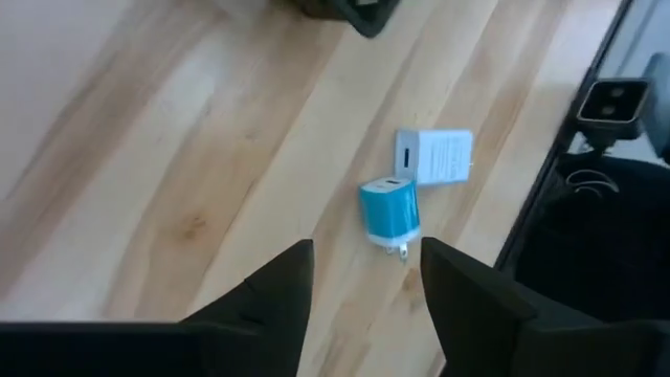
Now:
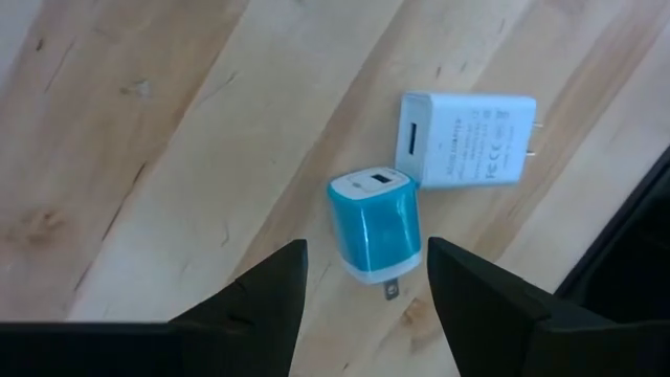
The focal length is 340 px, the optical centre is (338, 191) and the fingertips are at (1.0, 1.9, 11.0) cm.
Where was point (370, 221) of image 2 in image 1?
[392, 205]
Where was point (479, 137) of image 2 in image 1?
[445, 154]
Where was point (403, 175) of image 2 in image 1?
[406, 179]
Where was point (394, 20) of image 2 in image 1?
[391, 89]
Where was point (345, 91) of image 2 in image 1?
[365, 132]
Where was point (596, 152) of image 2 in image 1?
[507, 163]
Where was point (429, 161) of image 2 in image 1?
[420, 169]
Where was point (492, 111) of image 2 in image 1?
[450, 138]
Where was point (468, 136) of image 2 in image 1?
[439, 154]
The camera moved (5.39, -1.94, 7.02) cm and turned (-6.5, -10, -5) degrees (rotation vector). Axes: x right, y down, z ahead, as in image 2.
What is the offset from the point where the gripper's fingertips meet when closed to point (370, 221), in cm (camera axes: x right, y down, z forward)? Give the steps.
Match in image 1: (392, 205)
Lens distortion: small
Corrected for the turn = (392, 205) rotated by (6.5, 10, 5) degrees = (456, 174)
Shift in x = 456 - 370 = 86 px
Pixels from centre = 456 - 338 = 118 px
Depth = (focal length * move right - pixels from centre * move ahead) / shift = (340 * 5.39 - 118 * 7.02) / 86 = (1832.6 - 828.36) / 86 = 1004.24 / 86 = 11.7 cm
Right of the camera = (x - centre x) * depth / focal length = (370 - 338) * 11.7 / 340 = 1.1 cm
Down from the camera = (y - centre y) * depth / focal length = (221 - 191) * 11.7 / 340 = 1.0 cm
From the fingertips = (right, down, depth) - fingertips = (1.1, 1.0, 11.7) - (1.0, 1.9, 11.0) = (0.1, -0.9, 0.7) cm
Between the fingers? maybe
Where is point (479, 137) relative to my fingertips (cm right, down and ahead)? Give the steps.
Match in image 1: (445, 154)
Lens distortion: small
Corrected for the turn = (445, 154) rotated by (6.5, 10, 5) degrees = (522, 123)
Shift in x = 522 - 479 = 43 px
Pixels from centre = 522 - 338 = 184 px
Depth = (focal length * move right - pixels from centre * move ahead) / shift = (340 * 5.39 - 184 * 7.02) / 43 = (1832.6 - 1291.68) / 43 = 540.92 / 43 = 12.6 cm
Right of the camera = (x - centre x) * depth / focal length = (479 - 338) * 12.6 / 340 = 5.2 cm
Down from the camera = (y - centre y) * depth / focal length = (137 - 191) * 12.6 / 340 = -2.0 cm
From the fingertips = (right, down, depth) - fingertips = (5.2, -2.0, 12.6) - (1.0, 1.9, 11.0) = (4.2, -3.9, 1.6) cm
Between the fingers? no
